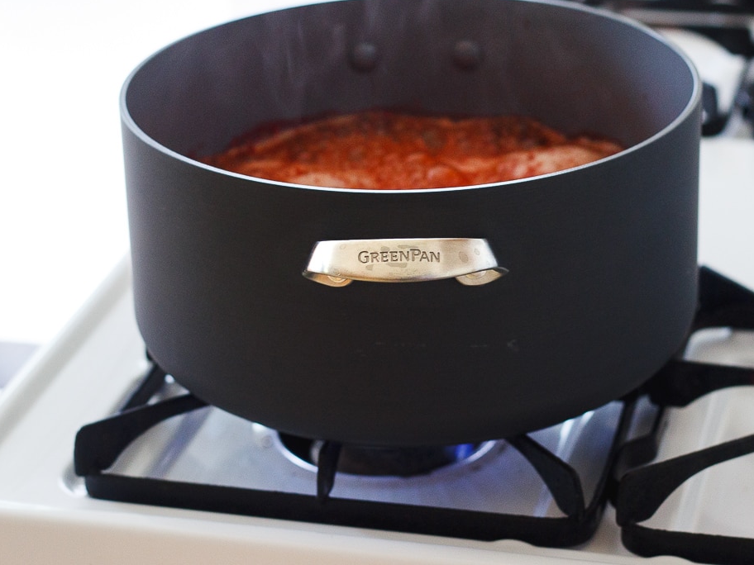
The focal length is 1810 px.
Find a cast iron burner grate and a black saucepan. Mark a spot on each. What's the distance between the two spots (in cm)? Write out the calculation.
Cast iron burner grate: at (328, 505), depth ≈ 79.0 cm
Black saucepan: at (414, 256), depth ≈ 71.5 cm
Offset in the image plane ≈ 11.6 cm
Depth offset = 79.0 - 71.5 = 7.5 cm
Total distance = √(offset in the image plane² + depth offset²) = √(11.6² + 7.5²) = 13.8 cm
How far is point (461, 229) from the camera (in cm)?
71.5
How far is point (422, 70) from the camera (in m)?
1.01
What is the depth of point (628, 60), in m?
0.92
